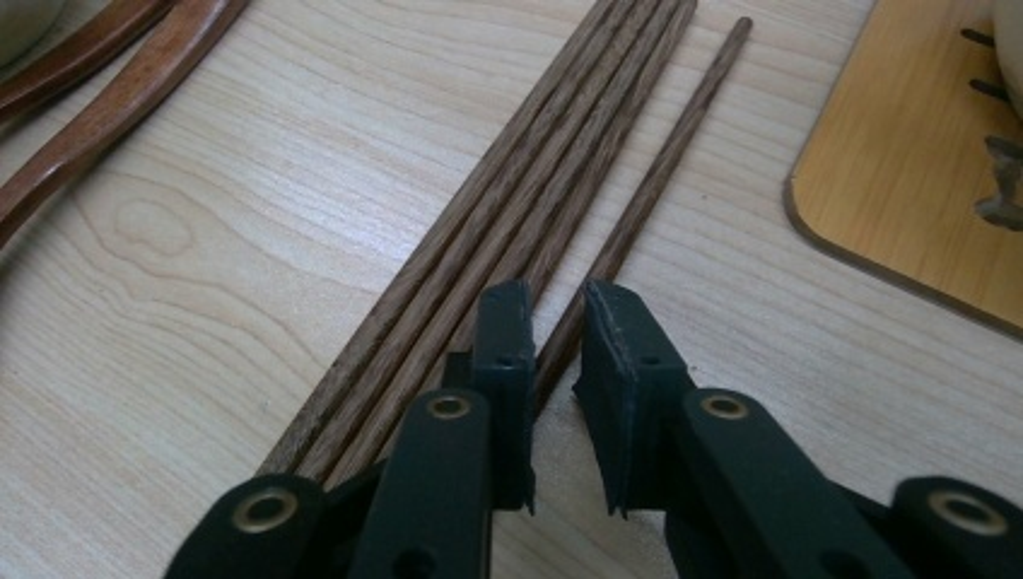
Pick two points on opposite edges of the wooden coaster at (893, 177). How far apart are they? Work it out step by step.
True size ≈ 4.4 cm
Edges: (794, 168), (990, 168)
Size in the image = 990 − 794 = 196 px
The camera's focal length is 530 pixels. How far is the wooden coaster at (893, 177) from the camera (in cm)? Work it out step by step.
Distance = focal length × true size ÷ size in the image = 530 × 4.4 ÷ 196 = 11.9 cm
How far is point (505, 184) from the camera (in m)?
0.127
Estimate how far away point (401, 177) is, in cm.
13.5
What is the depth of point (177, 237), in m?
0.133
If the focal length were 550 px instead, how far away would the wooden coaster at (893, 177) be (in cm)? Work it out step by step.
Distance = focal length × true size ÷ size in the image = 550 × 4.4 ÷ 196 = 12.3 cm
